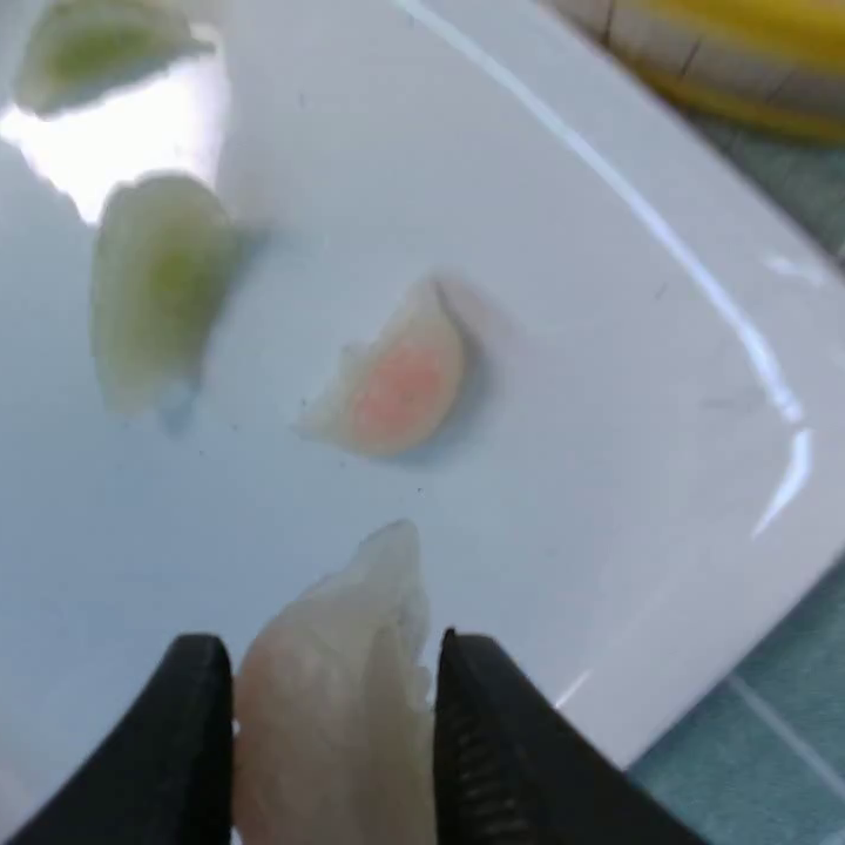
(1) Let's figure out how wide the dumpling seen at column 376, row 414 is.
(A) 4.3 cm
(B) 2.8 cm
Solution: B
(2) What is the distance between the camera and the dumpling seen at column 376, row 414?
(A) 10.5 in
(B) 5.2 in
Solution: A
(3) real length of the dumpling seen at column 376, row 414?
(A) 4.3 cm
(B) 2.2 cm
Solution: A
